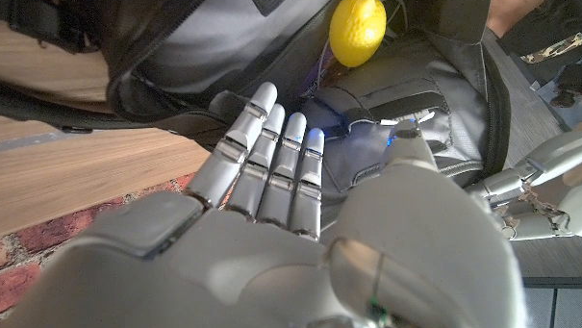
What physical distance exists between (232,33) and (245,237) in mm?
192

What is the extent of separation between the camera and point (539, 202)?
9.73 inches

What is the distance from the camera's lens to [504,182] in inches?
9.02

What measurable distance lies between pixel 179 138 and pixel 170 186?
0.19 meters

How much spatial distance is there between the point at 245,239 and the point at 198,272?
1.4 centimetres

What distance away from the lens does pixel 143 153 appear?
0.40 m

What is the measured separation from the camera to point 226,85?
0.24 m

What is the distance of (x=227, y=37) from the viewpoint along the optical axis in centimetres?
19.8

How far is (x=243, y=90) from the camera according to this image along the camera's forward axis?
267 millimetres

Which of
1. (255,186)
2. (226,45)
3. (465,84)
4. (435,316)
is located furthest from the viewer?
(465,84)

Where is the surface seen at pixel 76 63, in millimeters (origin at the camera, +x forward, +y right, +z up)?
(215, -212, 91)

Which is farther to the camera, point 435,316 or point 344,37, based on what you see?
point 344,37

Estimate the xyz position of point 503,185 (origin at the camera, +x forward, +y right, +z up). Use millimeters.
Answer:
(229, 228, -21)

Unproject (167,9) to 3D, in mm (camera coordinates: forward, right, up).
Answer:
(104, -58, 67)

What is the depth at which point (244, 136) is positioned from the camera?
0.357 ft

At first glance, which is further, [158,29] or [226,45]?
[226,45]

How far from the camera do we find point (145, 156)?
40.9 cm

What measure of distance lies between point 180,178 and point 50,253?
26.9 cm

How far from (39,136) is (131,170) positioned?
16.8 centimetres

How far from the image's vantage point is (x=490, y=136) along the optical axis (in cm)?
23.5

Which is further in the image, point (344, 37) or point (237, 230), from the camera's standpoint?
point (344, 37)

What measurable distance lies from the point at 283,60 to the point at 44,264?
57.5cm

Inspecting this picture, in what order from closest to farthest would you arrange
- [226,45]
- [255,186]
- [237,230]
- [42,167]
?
[237,230] → [255,186] → [226,45] → [42,167]
